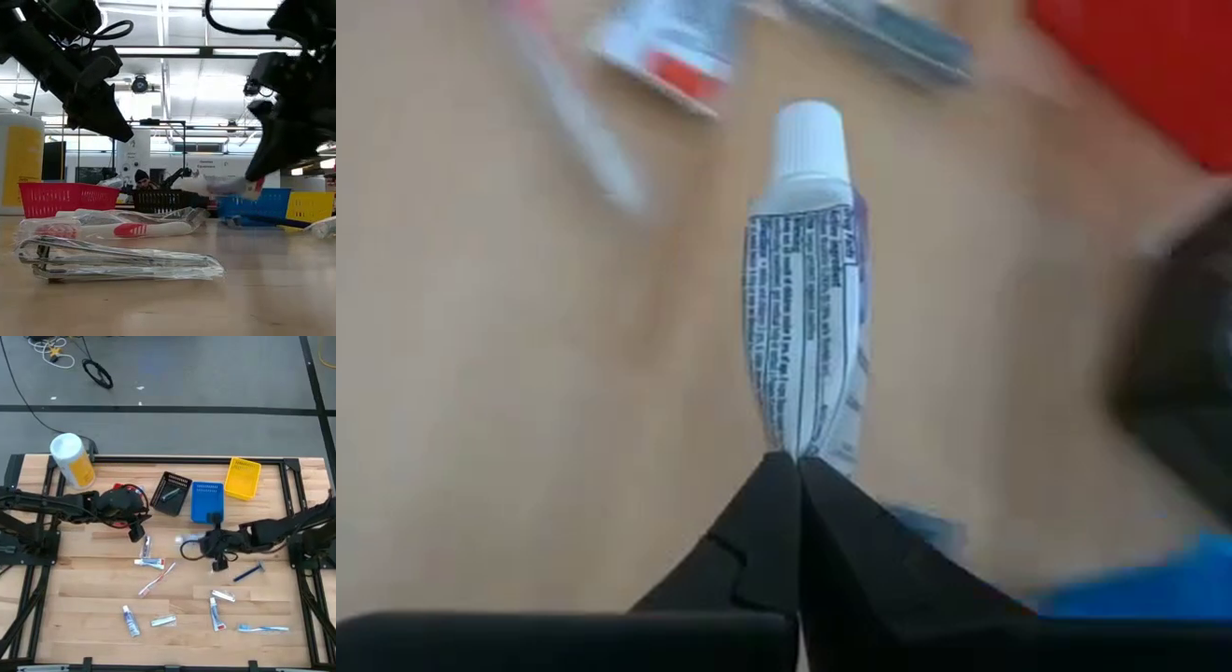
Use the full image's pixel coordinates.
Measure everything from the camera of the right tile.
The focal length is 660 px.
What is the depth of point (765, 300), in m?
0.118
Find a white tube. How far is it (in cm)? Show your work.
Position in the image: (806, 305)
Opposite edges: (743, 289), (871, 289)
Size in pixels = 871 − 743 = 128 px
Real size ≈ 2.3 cm
Depth = focal length × real size ÷ size in pixels = 660 × 2.3 ÷ 128 = 11.9 cm
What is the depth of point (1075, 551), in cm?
20.5
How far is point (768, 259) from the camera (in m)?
0.121
